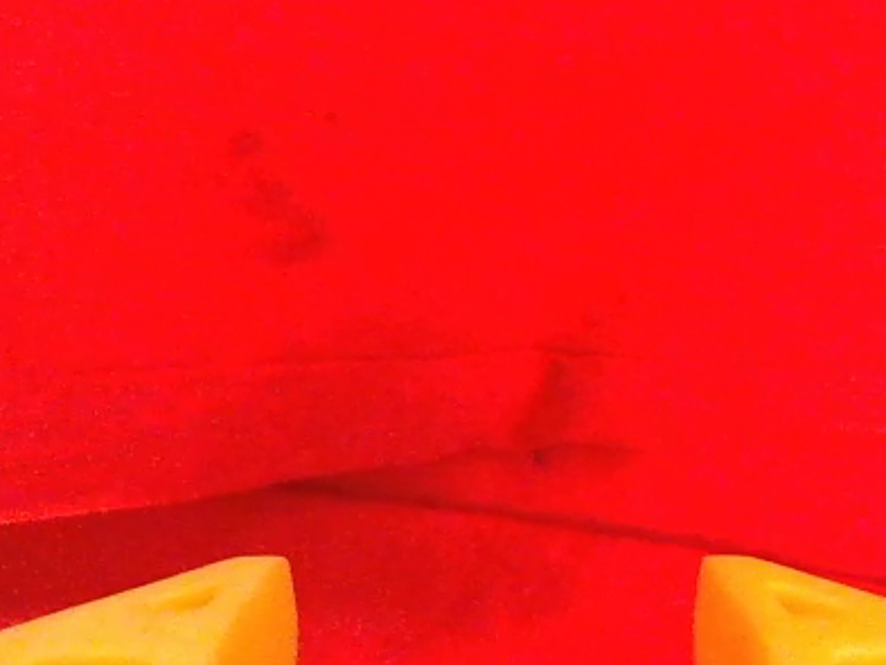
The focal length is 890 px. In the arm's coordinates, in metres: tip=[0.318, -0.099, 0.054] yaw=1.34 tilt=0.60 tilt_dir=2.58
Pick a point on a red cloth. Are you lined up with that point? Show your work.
Red cloth: pixel (242, 125)
Where the gripper would land if lowered vertically: (437, 541)
Error right in the image ≈ -0.030 m
Error up in the image ≈ 0.061 m
Image right, in the arm's axes = (cos(yaw), sin(yaw)) = (cos(1.34), sin(1.34)) = (0.229, 0.973)
Image up, in the arm's axes = (-sin(yaw), cos(yaw)) = (-0.973, 0.229)
Move = error right × image right + error up × image up = -0.030 × (0.229, 0.973) + 0.061 × (-0.973, 0.229) = (-0.066, -0.015) m
Goal = tip + move = (0.318, -0.099) + (-0.066, -0.015) = (0.252, -0.114) m
Length of the move = √((-0.066)² + (-0.015)²) = 0.068 m
Lined up (within 0.02 m)? 0.068 ≥ 0.02, so no
